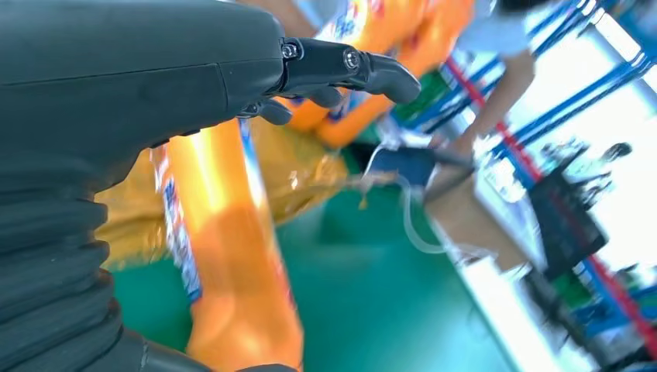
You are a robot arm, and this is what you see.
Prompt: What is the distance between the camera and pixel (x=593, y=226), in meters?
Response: Looks like 1.433 m.

